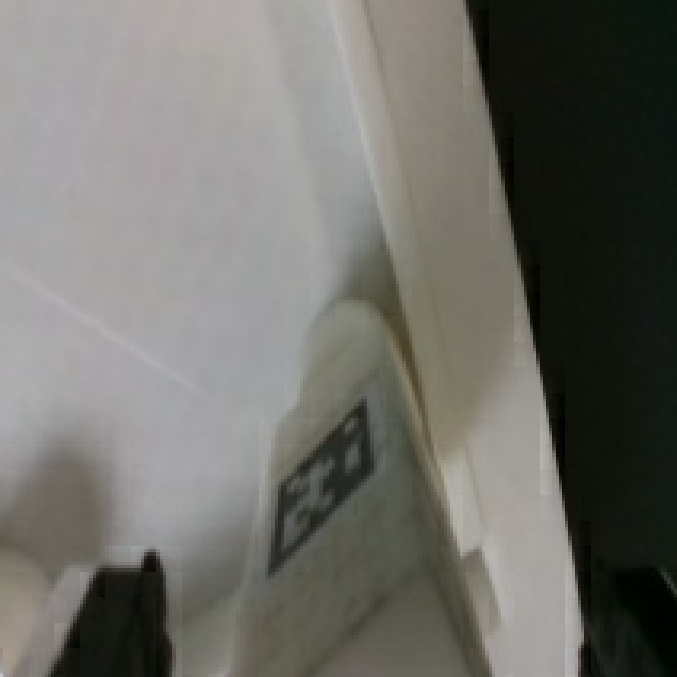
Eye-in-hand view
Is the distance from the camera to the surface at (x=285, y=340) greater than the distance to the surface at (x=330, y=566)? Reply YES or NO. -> YES
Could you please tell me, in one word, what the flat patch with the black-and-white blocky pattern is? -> Marker
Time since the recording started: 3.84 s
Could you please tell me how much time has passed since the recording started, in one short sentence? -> 3.84 seconds have passed since the recording started.
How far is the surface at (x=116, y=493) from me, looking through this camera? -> Maybe 15.4 cm.
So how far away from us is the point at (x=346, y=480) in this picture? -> It's 8.6 cm away.
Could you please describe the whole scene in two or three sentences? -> A pale, elongated object with a black-and-white patterned marker on it lies against a smooth, light-coloured surface, next to a raised pale edge. Dark shapes show at the lower left and lower right, and the area on the right is almost black. The picture is rather blurry, with soft shadows on the pale surface.
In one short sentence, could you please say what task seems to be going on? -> The task isn't clear from this photo, though a pale part seems to be resting against a raised edge.
